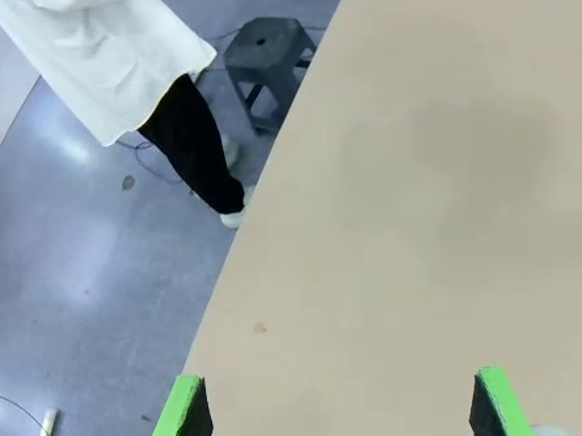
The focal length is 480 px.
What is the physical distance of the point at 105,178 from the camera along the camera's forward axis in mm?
2341

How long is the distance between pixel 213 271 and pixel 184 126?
682 millimetres

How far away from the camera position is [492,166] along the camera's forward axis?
668 mm

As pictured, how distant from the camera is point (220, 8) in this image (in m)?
2.65

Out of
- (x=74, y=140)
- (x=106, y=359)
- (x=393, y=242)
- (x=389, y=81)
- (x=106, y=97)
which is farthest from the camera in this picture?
(x=74, y=140)

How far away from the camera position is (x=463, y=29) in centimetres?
80.7

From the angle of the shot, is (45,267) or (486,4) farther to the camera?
(45,267)

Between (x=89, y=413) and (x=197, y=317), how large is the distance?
2.176 ft

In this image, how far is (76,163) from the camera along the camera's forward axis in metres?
2.50

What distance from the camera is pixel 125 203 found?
2.20m

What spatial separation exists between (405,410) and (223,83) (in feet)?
6.68

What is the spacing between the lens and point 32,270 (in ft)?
7.49

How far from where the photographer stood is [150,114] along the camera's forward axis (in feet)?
3.83

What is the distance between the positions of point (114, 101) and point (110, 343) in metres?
1.18

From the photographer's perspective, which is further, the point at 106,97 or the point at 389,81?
the point at 106,97

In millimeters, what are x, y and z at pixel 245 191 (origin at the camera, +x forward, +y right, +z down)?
(1954, -187, -109)

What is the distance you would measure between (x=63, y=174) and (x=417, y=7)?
2.26 m

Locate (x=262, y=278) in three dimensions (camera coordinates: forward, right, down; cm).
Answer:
(72.2, -4.4, 9.1)

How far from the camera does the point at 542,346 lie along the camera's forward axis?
0.53 m

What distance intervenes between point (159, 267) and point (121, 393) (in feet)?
1.80

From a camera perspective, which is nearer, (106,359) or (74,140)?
(106,359)

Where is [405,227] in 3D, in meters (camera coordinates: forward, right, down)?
(0.675, 0.165, 0.012)

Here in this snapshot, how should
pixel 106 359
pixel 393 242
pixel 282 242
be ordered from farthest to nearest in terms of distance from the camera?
pixel 106 359
pixel 282 242
pixel 393 242
